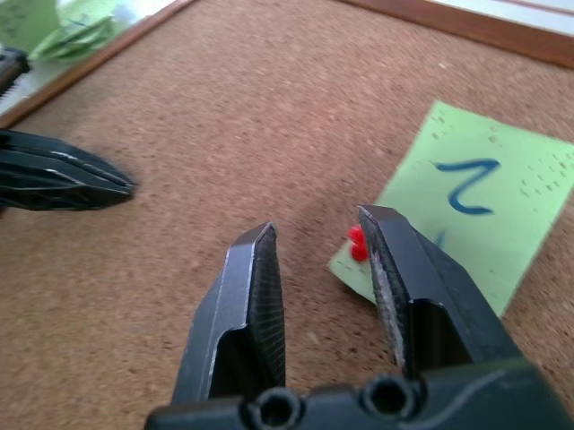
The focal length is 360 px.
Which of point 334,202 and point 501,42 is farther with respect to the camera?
point 501,42

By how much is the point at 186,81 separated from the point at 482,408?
0.206 metres

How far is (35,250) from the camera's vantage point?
15.9cm

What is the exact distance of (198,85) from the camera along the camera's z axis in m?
0.198

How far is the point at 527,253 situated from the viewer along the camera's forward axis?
112mm

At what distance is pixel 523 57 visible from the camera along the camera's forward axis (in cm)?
15.9

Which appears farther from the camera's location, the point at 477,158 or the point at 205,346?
the point at 477,158

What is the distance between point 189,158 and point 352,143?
0.076 meters

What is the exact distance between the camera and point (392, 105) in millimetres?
159

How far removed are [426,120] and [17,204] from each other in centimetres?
18.4

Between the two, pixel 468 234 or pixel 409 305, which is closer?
pixel 409 305

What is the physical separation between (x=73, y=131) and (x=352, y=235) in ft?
0.570

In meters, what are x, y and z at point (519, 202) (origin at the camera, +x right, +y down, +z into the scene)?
(0.082, -0.005, 0.122)

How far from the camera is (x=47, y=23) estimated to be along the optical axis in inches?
10.41

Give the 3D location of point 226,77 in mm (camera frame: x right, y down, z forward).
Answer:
(-32, -77, 196)

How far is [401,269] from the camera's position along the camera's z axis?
0.230 ft

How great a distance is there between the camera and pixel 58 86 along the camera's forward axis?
0.229 m

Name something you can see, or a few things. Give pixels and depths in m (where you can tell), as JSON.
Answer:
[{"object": "red pushpin", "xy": [359, 243]}, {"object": "green note", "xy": [465, 206], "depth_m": 0.125}]
